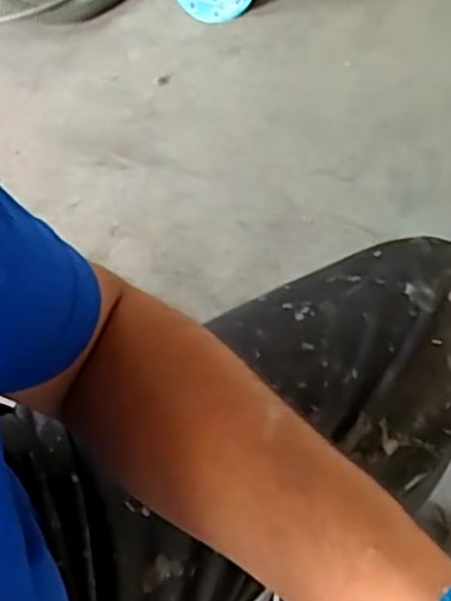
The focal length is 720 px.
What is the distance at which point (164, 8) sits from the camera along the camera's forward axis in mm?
1372

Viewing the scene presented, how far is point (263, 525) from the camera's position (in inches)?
10.48

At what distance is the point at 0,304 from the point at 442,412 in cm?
31.4

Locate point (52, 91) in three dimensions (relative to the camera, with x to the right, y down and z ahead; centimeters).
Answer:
(-29.6, -35.7, 123.4)

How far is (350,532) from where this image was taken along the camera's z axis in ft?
0.781

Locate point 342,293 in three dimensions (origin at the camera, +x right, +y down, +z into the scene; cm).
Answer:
(7.5, -0.5, 47.1)

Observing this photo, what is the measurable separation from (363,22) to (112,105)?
499 mm

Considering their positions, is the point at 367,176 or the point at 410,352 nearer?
the point at 410,352

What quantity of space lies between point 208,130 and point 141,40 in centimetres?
27.7

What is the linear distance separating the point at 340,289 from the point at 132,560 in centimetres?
22.0

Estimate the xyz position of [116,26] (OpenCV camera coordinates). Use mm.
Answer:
(-209, -520, 1377)

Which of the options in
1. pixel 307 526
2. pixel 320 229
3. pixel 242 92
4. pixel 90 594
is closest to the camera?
pixel 307 526

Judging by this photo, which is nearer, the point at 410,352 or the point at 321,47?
the point at 410,352

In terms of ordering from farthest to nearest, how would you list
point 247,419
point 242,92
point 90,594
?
point 242,92 → point 90,594 → point 247,419

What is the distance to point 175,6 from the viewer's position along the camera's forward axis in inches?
53.41

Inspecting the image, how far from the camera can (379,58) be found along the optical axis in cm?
131.5

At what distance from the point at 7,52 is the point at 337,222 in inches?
26.23

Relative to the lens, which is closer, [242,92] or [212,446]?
[212,446]

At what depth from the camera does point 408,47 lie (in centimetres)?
133.2

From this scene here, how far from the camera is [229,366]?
321 mm

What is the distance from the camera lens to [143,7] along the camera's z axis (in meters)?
1.380

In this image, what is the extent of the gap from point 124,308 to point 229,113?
91.9 centimetres

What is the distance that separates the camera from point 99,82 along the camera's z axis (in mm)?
1215
